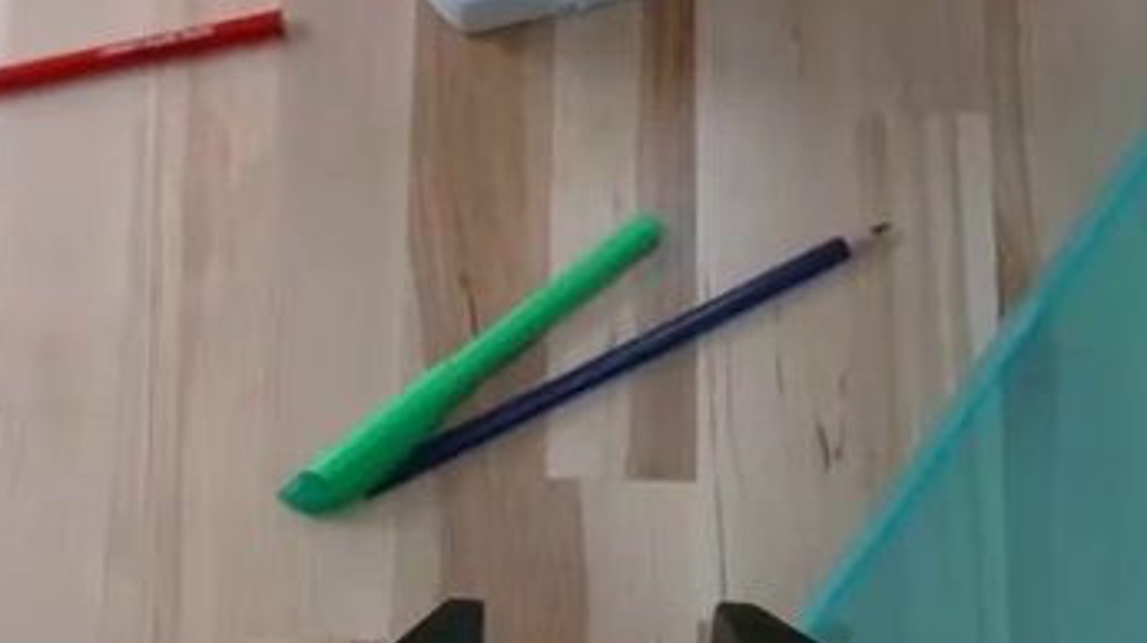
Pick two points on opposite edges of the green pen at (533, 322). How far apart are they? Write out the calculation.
True span ~ 13.6 cm
Endpoints: (300, 510), (660, 222)
Apparent span = sqrt((660 - 300)**2 + (510 - 222)**2) = 461 px
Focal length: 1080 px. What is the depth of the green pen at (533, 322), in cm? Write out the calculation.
Distance from the camera = focal length * true span / apparent span = 1080 * 13.6 / 461 = 31.9 cm
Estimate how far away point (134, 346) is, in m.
0.328
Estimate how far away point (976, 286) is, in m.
0.315
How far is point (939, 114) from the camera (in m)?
0.323
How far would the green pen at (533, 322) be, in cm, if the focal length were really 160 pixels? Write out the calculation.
Distance from the camera = focal length * true span / apparent span = 160 * 13.6 / 461 = 4.7 cm
